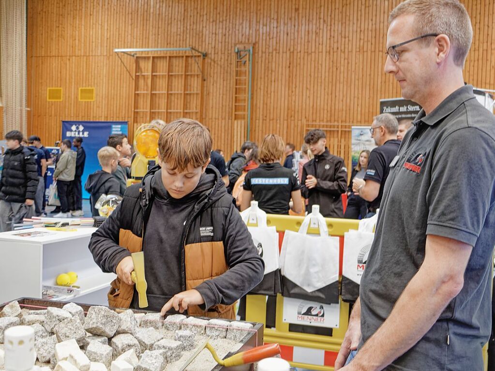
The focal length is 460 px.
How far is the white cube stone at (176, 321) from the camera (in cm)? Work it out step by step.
Endpoints: (164, 319), (184, 319)
Physical span ~ 6.3 cm
Span in pixels = 184 - 164 = 20 px
Depth = focal length * physical span / span in pixels = 460 * 6.3 / 20 = 144.9 cm
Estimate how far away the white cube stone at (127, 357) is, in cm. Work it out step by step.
Endpoints: (117, 357), (137, 364)
Physical span ~ 5.6 cm
Span in pixels = sqrt((137 - 117)**2 + (364 - 357)**2) = 21 px
Depth = focal length * physical span / span in pixels = 460 * 5.6 / 21 = 122.7 cm
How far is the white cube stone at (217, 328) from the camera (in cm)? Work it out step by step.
Endpoints: (205, 328), (227, 328)
Physical span ~ 6.6 cm
Span in pixels = 227 - 205 = 22 px
Depth = focal length * physical span / span in pixels = 460 * 6.6 / 22 = 138.0 cm
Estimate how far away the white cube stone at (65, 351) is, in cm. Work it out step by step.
Endpoints: (54, 354), (79, 346)
Physical span ~ 6.7 cm
Span in pixels = sqrt((79 - 54)**2 + (354 - 346)**2) = 26 px
Depth = focal length * physical span / span in pixels = 460 * 6.7 / 26 = 118.5 cm
